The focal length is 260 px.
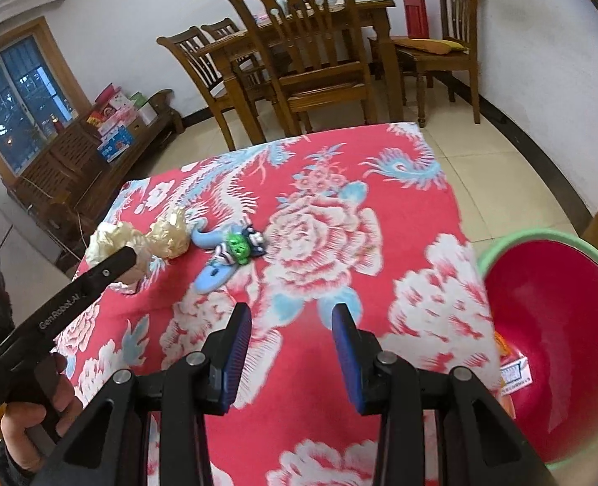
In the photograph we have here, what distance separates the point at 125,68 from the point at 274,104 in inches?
79.92

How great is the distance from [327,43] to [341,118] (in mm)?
833

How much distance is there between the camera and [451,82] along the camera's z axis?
4.430ft

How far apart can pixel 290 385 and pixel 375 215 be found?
0.160 metres

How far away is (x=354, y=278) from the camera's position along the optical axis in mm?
194

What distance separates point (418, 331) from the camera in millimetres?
154

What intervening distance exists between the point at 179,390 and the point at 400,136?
0.345m

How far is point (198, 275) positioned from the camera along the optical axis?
242 mm

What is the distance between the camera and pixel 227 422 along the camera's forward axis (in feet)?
0.478

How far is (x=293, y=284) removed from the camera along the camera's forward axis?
0.206 metres

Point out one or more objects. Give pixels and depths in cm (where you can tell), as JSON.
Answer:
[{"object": "blue-and-green toy", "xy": [232, 256], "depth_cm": 22.3}, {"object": "red green-rimmed bin", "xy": [566, 335]}]

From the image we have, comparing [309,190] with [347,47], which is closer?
[309,190]

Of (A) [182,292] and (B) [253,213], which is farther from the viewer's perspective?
(B) [253,213]

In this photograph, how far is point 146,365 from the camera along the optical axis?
0.190m

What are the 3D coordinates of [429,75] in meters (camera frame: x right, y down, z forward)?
(1.049, -1.328, 1.516)

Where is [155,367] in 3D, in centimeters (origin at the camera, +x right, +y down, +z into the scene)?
(-13.1, 11.4, 18.7)

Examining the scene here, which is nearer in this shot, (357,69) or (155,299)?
(155,299)

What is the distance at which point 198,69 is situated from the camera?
1125 mm
